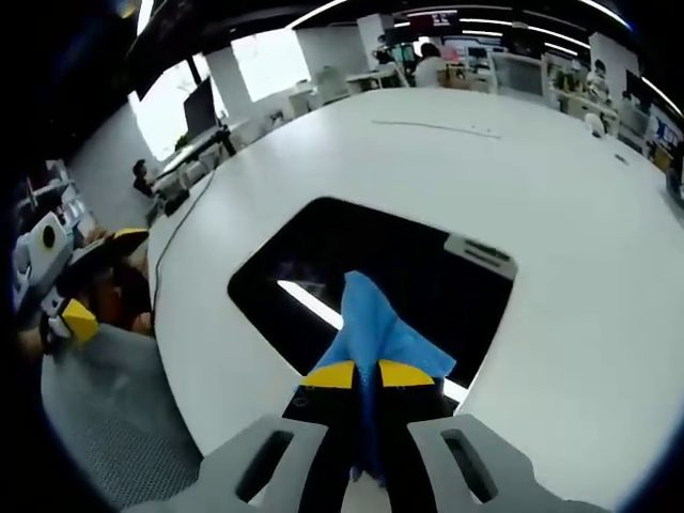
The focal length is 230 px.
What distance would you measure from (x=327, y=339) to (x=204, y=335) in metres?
0.134

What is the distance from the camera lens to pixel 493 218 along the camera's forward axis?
0.609 ft

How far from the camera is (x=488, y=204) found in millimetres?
199

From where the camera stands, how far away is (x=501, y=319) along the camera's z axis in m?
0.122

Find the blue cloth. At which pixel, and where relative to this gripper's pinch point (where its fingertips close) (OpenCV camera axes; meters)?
(376,333), offset (0.000, -0.017, -0.011)

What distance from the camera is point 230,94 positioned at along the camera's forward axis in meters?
3.158

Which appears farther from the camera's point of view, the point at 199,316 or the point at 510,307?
the point at 199,316

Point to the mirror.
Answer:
[374, 280]

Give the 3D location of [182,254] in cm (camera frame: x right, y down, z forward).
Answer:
(-28.6, -1.1, 29.1)

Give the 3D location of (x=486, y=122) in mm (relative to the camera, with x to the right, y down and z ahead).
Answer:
(287, -306, 365)

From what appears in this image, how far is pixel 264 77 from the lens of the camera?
11.118 ft

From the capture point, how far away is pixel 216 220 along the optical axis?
0.324 metres

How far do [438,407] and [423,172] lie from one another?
10.35 inches

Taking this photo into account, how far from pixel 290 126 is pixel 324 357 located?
0.805 m

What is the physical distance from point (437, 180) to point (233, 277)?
0.253m

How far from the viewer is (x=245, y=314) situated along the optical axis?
6.91 inches

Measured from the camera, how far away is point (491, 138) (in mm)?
304

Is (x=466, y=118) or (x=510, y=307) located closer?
(x=510, y=307)

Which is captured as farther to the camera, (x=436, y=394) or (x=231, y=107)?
(x=231, y=107)
